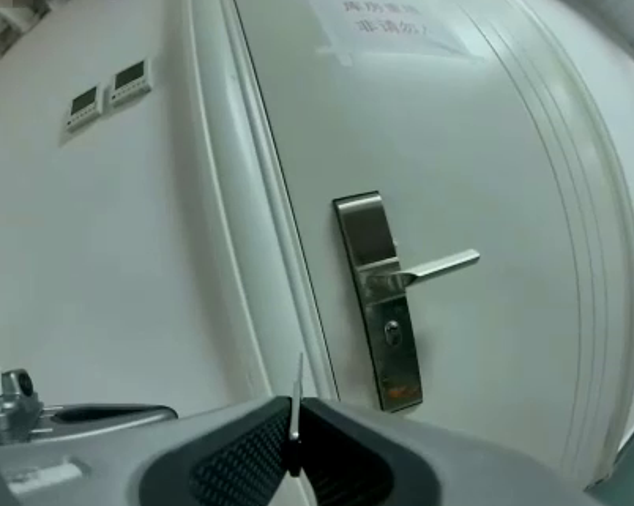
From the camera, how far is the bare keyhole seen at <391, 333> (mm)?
312 millimeters

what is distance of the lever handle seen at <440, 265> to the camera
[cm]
27.2 centimeters

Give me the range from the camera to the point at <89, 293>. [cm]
27.7 centimeters

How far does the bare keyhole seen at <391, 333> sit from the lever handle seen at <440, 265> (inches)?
4.5 inches

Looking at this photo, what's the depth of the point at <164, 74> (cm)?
32.4 centimeters

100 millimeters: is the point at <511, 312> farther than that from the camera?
Yes

